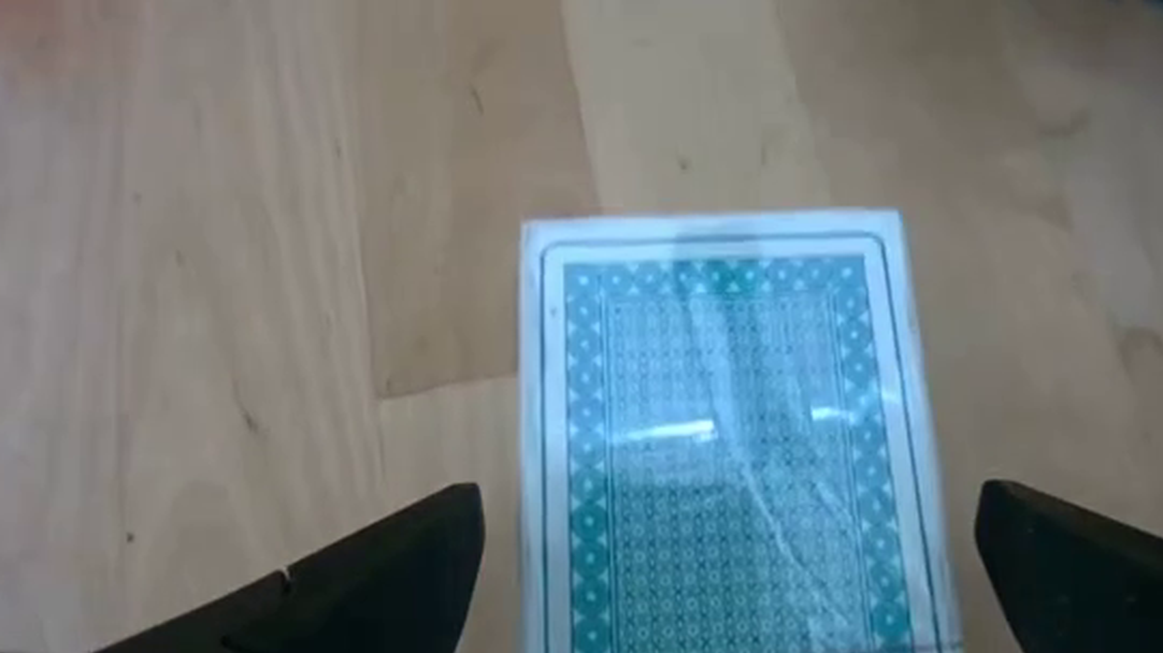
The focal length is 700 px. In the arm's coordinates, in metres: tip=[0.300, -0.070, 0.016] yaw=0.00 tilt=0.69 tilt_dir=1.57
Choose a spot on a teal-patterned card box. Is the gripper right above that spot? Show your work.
Teal-patterned card box: pixel (723, 473)
Spot straight below the gripper: (720, 521)
Gap right in the picture ~ 0.000 m
Gap up in the picture ~ 0.008 m
Picture right, in the arm's axes = (cos(yaw), sin(yaw)) = (cos(0.00), sin(0.00)) = (1.000, 0.000)
Picture up, in the arm's axes = (-sin(yaw), cos(yaw)) = (0.000, 1.000)
Move = gap right * picture right + gap up * picture up = 0.000 * (1.000, 0.000) + 0.008 * (0.000, 1.000) = (0.000, 0.008) m
Target = tip + move = (0.300, -0.070) + (0.000, 0.008) = (0.300, -0.062) m
Distance to move = sqrt(0.000**2 + 0.008**2) = 0.008 m
Lined up (within 0.02 m)? 0.008 < 0.02, so yes
